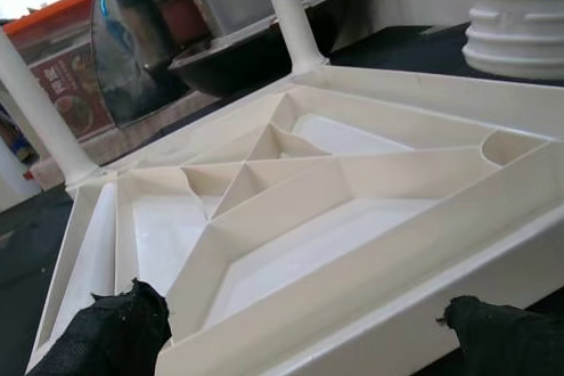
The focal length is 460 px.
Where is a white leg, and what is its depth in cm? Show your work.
Position in the image: (34, 104)
Endpoints: (3, 83), (26, 68)
Apparent span = sqrt((26 - 3)^2 + (83 - 68)^2) = 27 px
True span ≈ 3.1 cm
Distance from the camera = focal length * true span / apparent span = 460 * 3.1 / 27 = 52.8 cm
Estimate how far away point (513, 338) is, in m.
0.079
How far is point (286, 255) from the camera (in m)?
0.279
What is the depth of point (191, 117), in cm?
76.5
